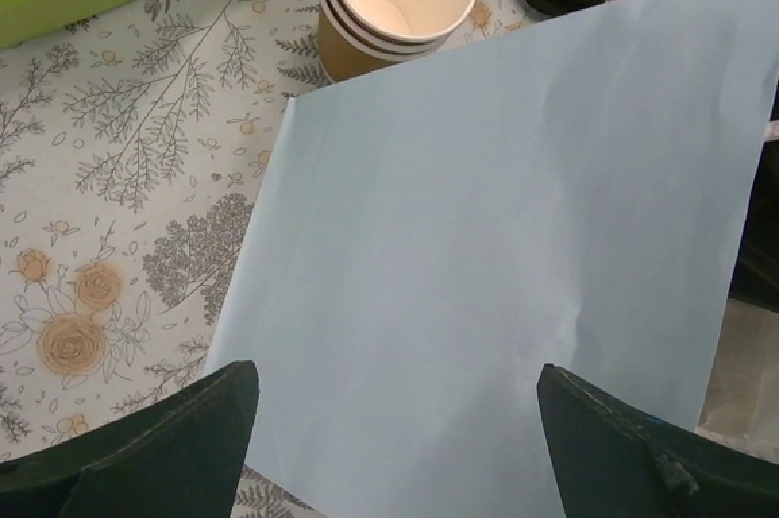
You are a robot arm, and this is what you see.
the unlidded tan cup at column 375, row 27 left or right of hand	left
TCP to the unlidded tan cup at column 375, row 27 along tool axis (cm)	21.2
